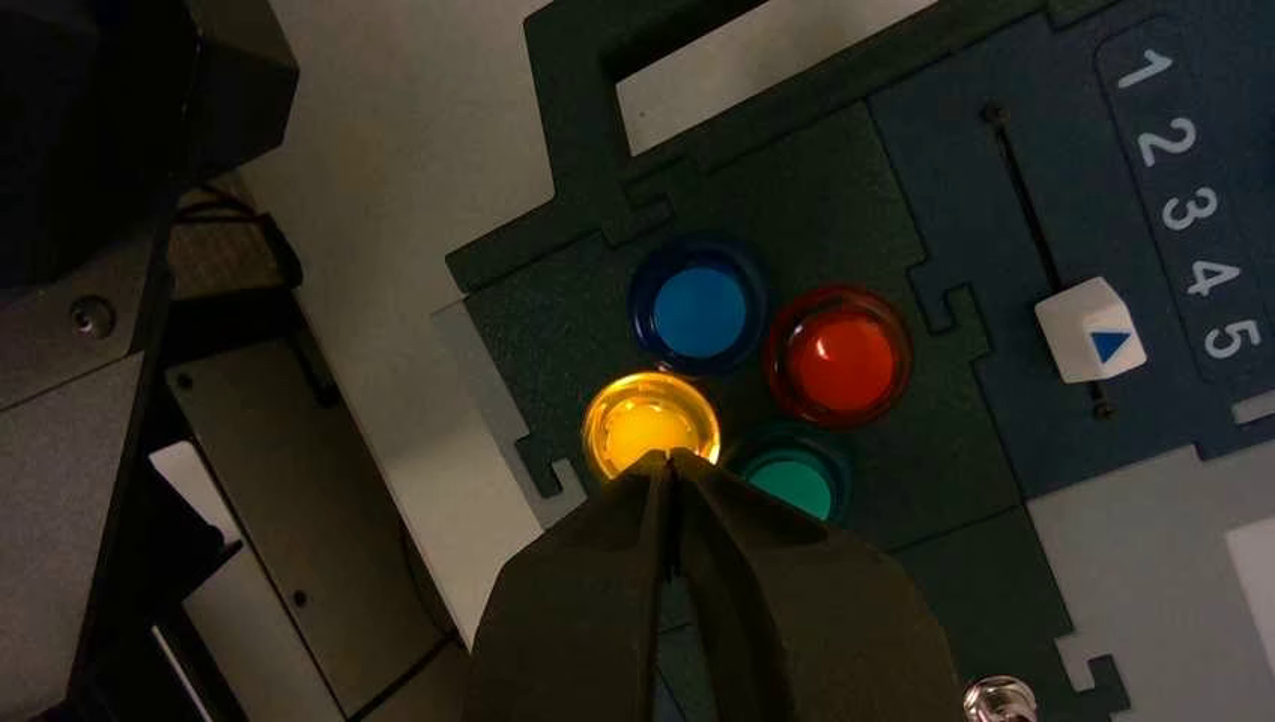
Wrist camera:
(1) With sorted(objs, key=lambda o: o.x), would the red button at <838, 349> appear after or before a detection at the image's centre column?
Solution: After.
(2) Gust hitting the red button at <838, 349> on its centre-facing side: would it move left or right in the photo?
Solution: Right.
